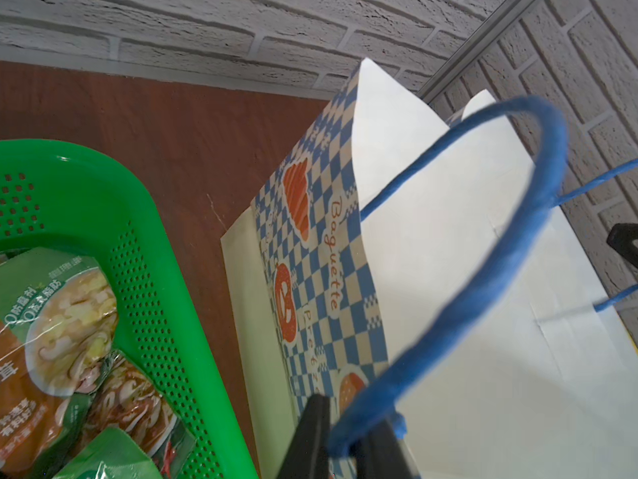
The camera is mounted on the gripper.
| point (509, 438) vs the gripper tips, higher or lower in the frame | lower |
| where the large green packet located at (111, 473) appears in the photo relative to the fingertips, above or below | below |
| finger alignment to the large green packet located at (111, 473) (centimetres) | 15.4 to the left, 15.6 down |
